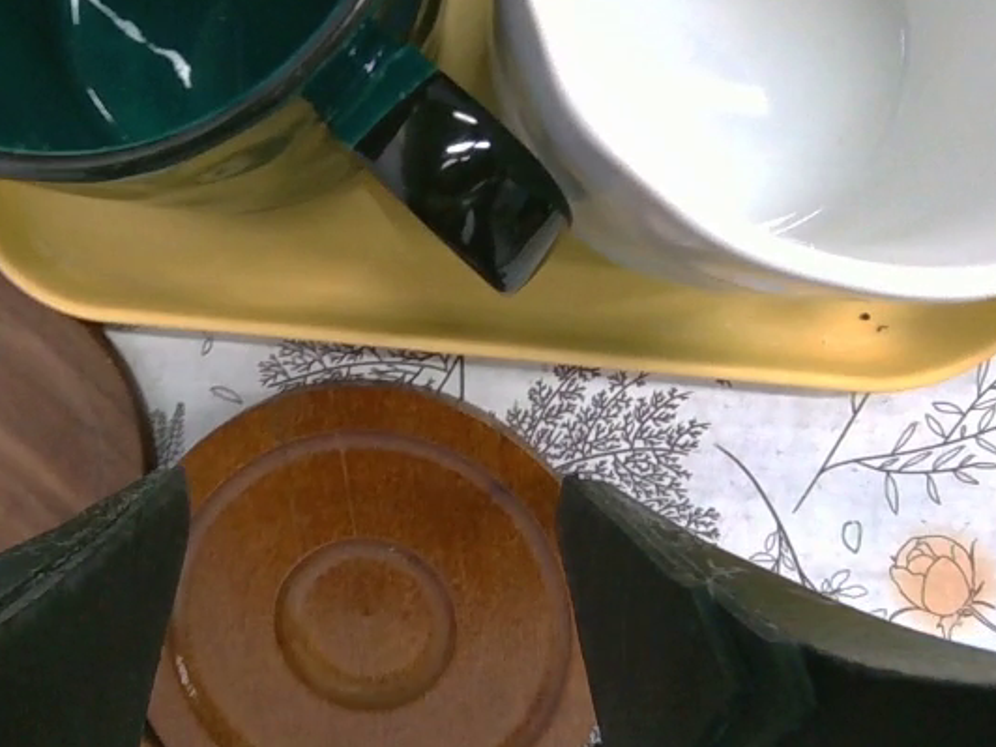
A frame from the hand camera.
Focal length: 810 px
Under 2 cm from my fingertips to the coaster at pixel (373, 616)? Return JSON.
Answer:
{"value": false}
